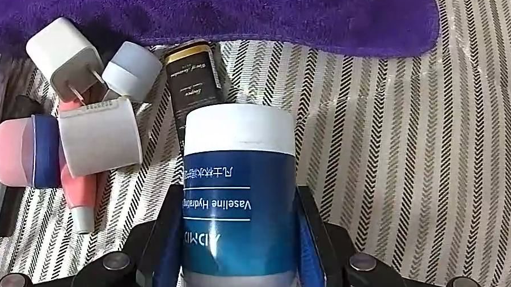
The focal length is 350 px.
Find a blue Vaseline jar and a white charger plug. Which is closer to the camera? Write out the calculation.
Blue Vaseline jar: at (238, 214), depth ~ 9.1 cm
White charger plug: at (64, 57), depth ~ 13.9 cm
Depths: 9.1 < 13.9
Closer: blue Vaseline jar
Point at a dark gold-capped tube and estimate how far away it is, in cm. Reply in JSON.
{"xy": [192, 83], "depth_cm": 14.9}
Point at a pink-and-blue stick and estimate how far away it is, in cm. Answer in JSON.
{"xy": [25, 151], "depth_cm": 14.1}
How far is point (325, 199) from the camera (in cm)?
13.0
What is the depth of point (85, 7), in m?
0.147
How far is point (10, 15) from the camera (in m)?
0.157
